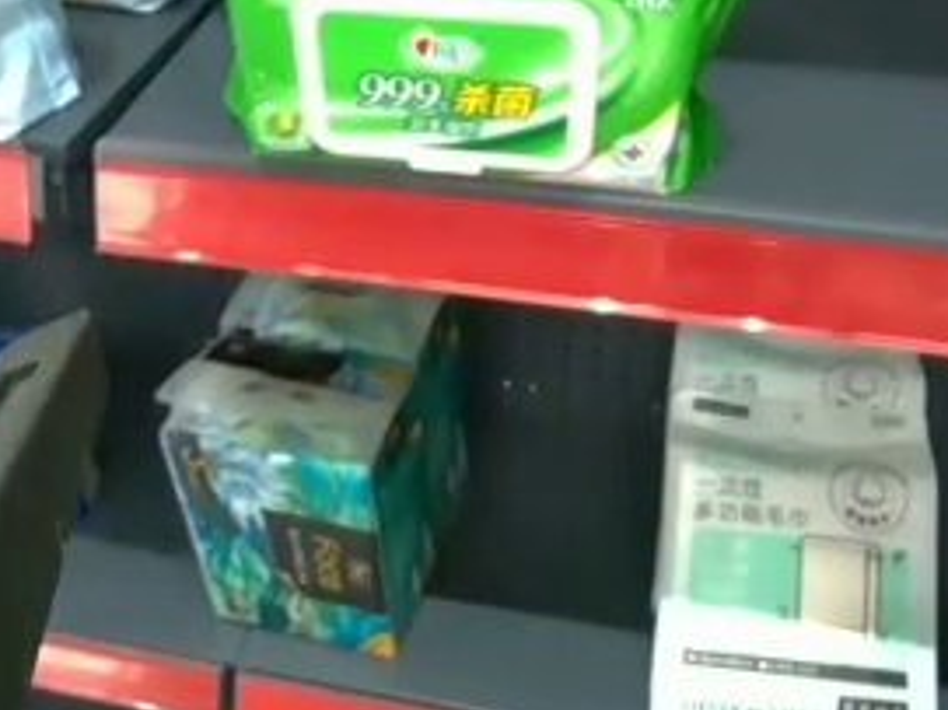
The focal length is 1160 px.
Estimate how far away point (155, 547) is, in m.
0.802
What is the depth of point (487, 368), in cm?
88.1
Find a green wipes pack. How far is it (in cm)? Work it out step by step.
Position in the image: (480, 26)
Opposite edges: (232, 23), (714, 41)
Span in pixels = √((714 − 232)² + (41 − 23)²) = 482 px
Physical span ≈ 17.9 cm
Distance = focal length × physical span ÷ span in pixels = 1160 × 17.9 ÷ 482 = 43.1 cm
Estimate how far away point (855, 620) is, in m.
0.695
